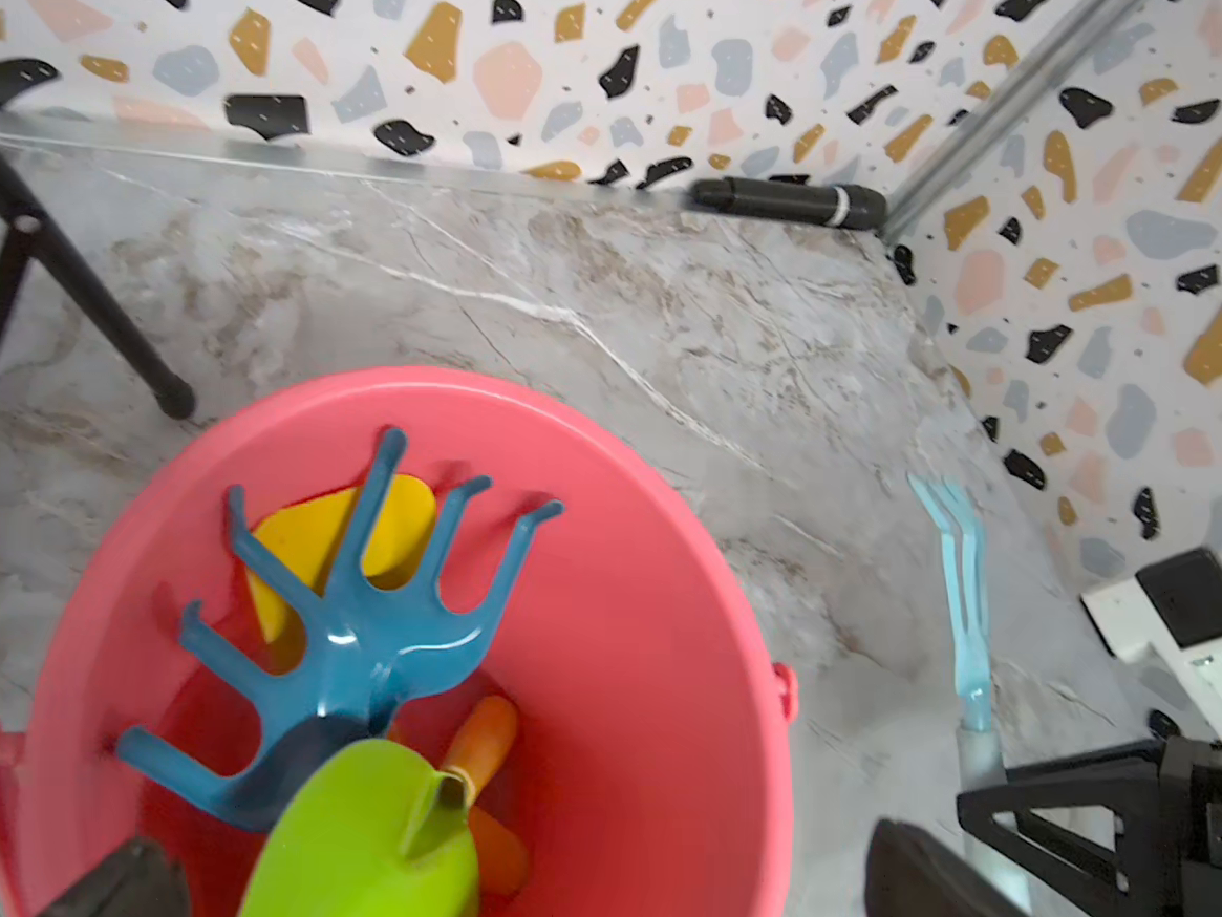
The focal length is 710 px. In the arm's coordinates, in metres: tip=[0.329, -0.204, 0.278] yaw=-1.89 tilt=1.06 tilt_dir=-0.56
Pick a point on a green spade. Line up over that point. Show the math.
Green spade: pixel (348, 913)
Spot straight below the gripper: (347, 899)
Error right in the image ≈ 0.001 m
Error up in the image ≈ -0.003 m
Image right, in the arm's axes = (cos(yaw), sin(yaw)) = (cos(-1.89), sin(-1.89)) = (-0.314, -0.949)
Image up, in the arm's axes = (-sin(yaw), cos(yaw)) = (0.949, -0.314)
Move = error right × image right + error up × image up = 0.001 × (-0.314, -0.949) + (-0.003) × (0.949, -0.314) = (-0.003, 0.000) m
Goal = tip + move = (0.329, -0.204) + (-0.003, 0.000) = (0.326, -0.204) m
Length of the move = √((-0.003)² + 0.000²) = 0.003 m
Lined up already (within 0.02 m)? 0.003 < 0.02, so yes
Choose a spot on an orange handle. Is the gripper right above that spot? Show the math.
Orange handle: pixel (481, 740)
Spot straight below the gripper: (347, 899)
Error right in the image ≈ 0.067 m
Error up in the image ≈ 0.060 m
Image right, in the arm's axes = (cos(yaw), sin(yaw)) = (cos(-1.89), sin(-1.89)) = (-0.314, -0.949)
Image up, in the arm's axes = (-sin(yaw), cos(yaw)) = (0.949, -0.314)
Move = error right × image right + error up × image up = 0.067 × (-0.314, -0.949) + 0.060 × (0.949, -0.314) = (0.036, -0.082) m
Goal = tip + move = (0.329, -0.204) + (0.036, -0.082) = (0.365, -0.286) m
Length of the move = √(0.036² + (-0.082)²) = 0.090 m
Lined up (within 0.02 m)? 0.090 ≥ 0.02, so no
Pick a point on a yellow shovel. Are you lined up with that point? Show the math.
Yellow shovel: pixel (398, 519)
Spot straight below the gripper: (347, 899)
Error right in the image ≈ 0.007 m
Error up in the image ≈ 0.117 m
Image right, in the arm's axes = (cos(yaw), sin(yaw)) = (cos(-1.89), sin(-1.89)) = (-0.314, -0.949)
Image up, in the arm's axes = (-sin(yaw), cos(yaw)) = (0.949, -0.314)
Move = error right × image right + error up × image up = 0.007 × (-0.314, -0.949) + 0.117 × (0.949, -0.314) = (0.109, -0.043) m
Goal = tip + move = (0.329, -0.204) + (0.109, -0.043) = (0.438, -0.247) m
Length of the move = √(0.109² + (-0.043)²) = 0.117 m
Lined up (within 0.02 m)? 0.117 ≥ 0.02, so no
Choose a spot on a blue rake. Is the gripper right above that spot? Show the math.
Blue rake: pixel (360, 618)
Spot straight below the gripper: (347, 899)
Error right in the image ≈ -0.001 m
Error up in the image ≈ 0.084 m
Image right, in the arm's axes = (cos(yaw), sin(yaw)) = (cos(-1.89), sin(-1.89)) = (-0.314, -0.949)
Image up, in the arm's axes = (-sin(yaw), cos(yaw)) = (0.949, -0.314)
Move = error right × image right + error up × image up = -0.001 × (-0.314, -0.949) + 0.084 × (0.949, -0.314) = (0.080, -0.025) m
Goal = tip + move = (0.329, -0.204) + (0.080, -0.025) = (0.409, -0.229) m
Length of the move = √(0.080² + (-0.025)²) = 0.084 m
Lined up (within 0.02 m)? 0.084 ≥ 0.02, so no
